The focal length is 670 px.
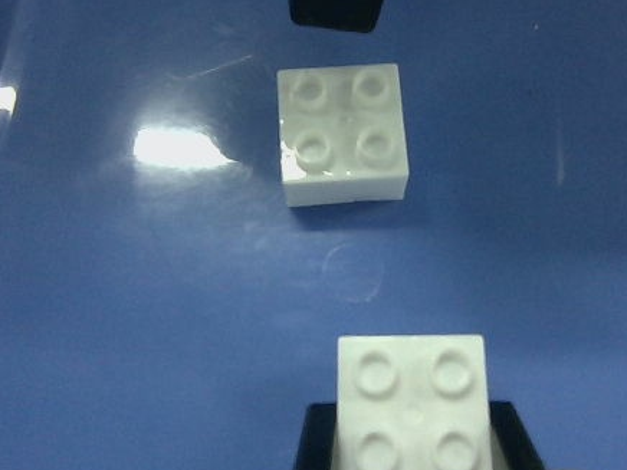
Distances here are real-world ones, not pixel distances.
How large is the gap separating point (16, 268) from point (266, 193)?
0.070 m

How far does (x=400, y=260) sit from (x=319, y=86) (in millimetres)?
51

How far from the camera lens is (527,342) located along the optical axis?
17.5cm

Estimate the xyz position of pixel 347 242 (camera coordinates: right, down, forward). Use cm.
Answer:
(0.9, 0.2, 18.3)

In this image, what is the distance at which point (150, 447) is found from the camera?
17.3 centimetres

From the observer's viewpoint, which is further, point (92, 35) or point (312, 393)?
point (92, 35)

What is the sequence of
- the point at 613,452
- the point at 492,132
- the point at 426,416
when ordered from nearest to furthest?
1. the point at 426,416
2. the point at 613,452
3. the point at 492,132

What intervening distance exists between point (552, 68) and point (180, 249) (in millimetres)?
121

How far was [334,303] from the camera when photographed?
7.05 inches

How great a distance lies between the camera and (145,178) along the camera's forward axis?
191 mm

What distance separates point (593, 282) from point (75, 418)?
140mm

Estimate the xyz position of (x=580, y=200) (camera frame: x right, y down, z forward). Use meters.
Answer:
(0.075, -0.010, 0.184)

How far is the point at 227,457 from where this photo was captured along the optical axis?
0.172 meters

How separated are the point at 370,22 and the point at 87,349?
111 mm

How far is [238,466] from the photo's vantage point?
0.561 ft

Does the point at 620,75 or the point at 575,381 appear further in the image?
the point at 620,75

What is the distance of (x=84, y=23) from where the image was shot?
0.205 m

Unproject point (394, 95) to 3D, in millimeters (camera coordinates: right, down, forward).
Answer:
(21, -36, 171)

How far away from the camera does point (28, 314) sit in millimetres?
184

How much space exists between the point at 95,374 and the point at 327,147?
0.084 meters

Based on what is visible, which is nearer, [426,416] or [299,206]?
[426,416]

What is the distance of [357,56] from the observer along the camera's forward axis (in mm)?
198

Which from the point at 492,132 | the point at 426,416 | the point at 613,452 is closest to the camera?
the point at 426,416
